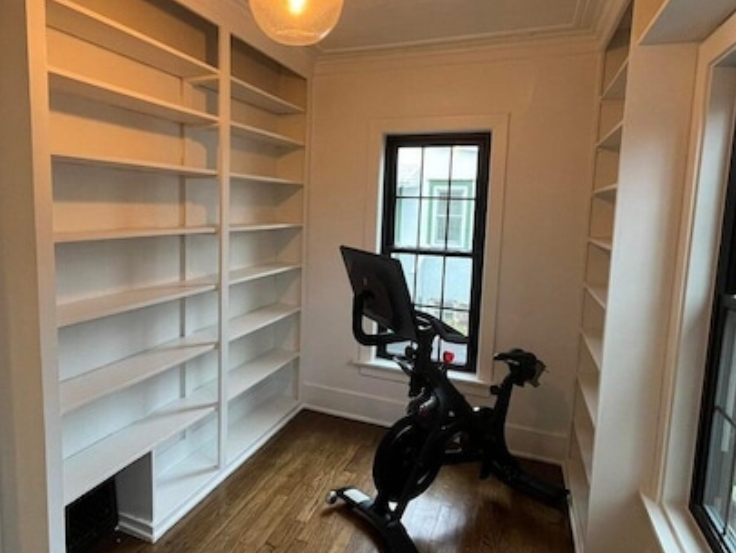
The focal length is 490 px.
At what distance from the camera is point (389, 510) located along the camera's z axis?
252 centimetres

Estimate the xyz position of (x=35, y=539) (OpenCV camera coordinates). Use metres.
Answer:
(-1.21, 0.95, 1.72)

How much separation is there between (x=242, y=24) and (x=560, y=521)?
3.11 metres

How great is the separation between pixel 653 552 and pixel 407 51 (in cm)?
294

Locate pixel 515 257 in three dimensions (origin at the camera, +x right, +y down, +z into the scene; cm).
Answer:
(94, -13, 326)

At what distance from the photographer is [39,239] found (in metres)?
1.54

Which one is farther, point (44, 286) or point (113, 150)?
point (113, 150)

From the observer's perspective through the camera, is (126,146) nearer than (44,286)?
No

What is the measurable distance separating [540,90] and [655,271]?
59.8 inches

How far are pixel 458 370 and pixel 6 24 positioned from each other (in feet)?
10.2

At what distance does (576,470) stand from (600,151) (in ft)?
6.18

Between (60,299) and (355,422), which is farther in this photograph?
(355,422)

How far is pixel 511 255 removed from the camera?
10.7 feet

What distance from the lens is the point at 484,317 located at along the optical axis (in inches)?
132

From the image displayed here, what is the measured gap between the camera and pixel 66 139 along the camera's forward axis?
1926 mm

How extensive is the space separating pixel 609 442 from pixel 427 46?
248cm

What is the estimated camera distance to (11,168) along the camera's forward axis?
152 cm

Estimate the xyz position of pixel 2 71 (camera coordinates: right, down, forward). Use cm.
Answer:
(-120, -67, 148)

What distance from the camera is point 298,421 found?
3611mm

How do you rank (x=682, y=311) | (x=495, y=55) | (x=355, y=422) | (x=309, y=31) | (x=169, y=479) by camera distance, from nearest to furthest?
(x=309, y=31), (x=682, y=311), (x=169, y=479), (x=495, y=55), (x=355, y=422)

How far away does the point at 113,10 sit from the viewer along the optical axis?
6.65ft

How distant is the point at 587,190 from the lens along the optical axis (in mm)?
3054

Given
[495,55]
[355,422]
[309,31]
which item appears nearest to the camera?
[309,31]
